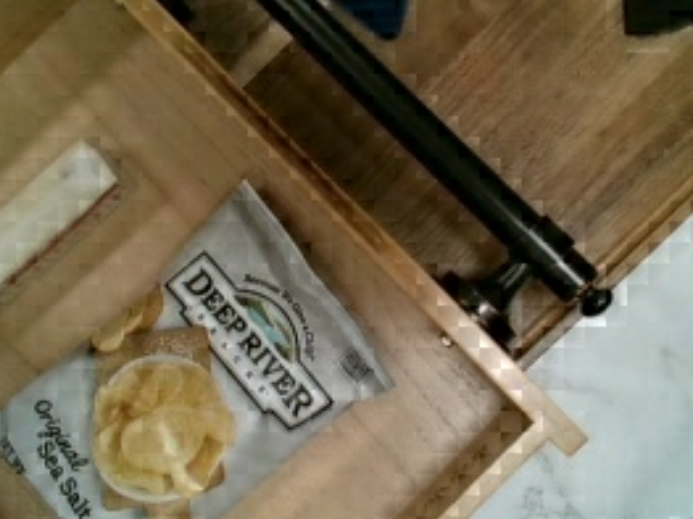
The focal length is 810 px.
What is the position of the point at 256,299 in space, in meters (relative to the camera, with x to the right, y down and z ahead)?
(-0.045, 0.020, 0.411)

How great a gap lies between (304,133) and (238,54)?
60 millimetres

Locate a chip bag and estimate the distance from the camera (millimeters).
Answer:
[191,388], 401 millimeters

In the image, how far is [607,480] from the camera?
0.440 meters

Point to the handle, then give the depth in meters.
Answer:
(404,125), 0.381 meters

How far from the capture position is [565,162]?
0.443 m

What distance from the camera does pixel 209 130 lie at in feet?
1.470

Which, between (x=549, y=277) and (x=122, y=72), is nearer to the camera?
(x=549, y=277)

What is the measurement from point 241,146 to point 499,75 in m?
0.149

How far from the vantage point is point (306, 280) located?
0.416 meters

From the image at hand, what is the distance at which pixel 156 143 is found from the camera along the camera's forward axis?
1.479 ft

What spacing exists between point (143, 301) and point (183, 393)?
0.172 feet

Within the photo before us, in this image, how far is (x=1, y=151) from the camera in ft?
1.505

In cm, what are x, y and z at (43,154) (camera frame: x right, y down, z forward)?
(-17.0, -5.9, 45.6)

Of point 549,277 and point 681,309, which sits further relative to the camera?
point 681,309

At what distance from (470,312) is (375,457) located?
0.380ft

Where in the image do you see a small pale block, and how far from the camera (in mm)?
[14,235], 420 mm

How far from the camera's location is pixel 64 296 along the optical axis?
450 millimetres

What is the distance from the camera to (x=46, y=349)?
1.475 feet
